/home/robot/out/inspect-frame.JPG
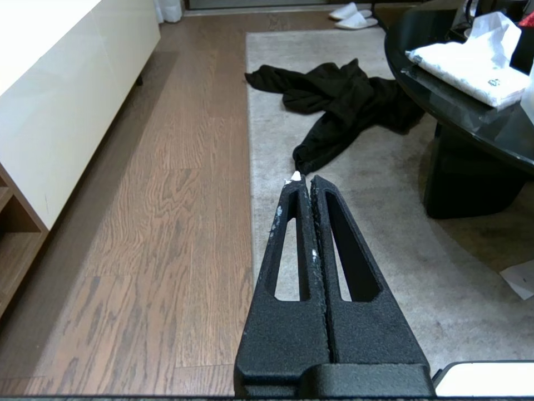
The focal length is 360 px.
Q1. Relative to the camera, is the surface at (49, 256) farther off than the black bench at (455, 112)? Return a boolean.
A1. True

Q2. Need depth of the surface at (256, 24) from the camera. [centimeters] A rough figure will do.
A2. ~194 cm

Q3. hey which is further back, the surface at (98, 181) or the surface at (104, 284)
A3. The surface at (98, 181)

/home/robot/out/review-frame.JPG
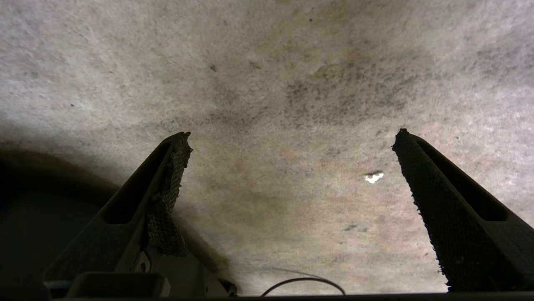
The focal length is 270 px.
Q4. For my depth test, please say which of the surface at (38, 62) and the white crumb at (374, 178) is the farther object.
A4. The white crumb at (374, 178)

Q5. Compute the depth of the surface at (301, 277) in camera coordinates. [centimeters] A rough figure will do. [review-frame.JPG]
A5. ~55 cm

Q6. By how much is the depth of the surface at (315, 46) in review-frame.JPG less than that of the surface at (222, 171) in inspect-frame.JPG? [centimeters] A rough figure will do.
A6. 94 cm

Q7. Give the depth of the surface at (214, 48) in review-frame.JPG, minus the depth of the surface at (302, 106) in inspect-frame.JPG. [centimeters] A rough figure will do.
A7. -114 cm

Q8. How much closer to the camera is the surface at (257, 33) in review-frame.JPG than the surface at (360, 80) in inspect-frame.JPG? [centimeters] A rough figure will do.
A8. 117 cm

